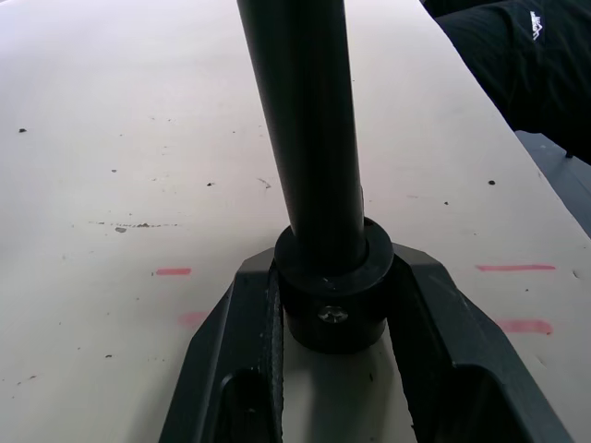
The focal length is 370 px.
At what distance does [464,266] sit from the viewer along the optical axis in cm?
11.3

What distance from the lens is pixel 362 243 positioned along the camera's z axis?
0.078 m

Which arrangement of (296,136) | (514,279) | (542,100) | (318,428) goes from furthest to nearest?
(542,100), (514,279), (318,428), (296,136)

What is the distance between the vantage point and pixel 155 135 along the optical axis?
0.168 metres

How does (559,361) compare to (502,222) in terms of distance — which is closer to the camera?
(559,361)

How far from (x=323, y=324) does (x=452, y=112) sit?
14.5cm

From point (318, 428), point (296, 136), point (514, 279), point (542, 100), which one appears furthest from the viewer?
point (542, 100)

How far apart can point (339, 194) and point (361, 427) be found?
5.5cm

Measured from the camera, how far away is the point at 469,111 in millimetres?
180

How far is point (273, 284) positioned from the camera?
76 millimetres

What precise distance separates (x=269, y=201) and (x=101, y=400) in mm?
79

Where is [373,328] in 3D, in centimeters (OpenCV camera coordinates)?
(1.9, 2.5, 8.6)

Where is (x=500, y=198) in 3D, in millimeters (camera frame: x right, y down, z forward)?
(76, -8, 135)

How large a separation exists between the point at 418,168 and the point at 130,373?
0.407 feet

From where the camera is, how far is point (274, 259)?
83 mm

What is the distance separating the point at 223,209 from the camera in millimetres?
133

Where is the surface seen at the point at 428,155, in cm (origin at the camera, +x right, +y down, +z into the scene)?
(5.7, -2.8, 15.5)

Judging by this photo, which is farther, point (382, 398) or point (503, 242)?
point (503, 242)

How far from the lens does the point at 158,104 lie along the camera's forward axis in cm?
18.8

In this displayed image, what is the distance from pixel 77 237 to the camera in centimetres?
12.7

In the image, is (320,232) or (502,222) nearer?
(320,232)

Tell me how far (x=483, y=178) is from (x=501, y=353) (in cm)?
10.1

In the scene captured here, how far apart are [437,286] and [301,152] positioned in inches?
1.43
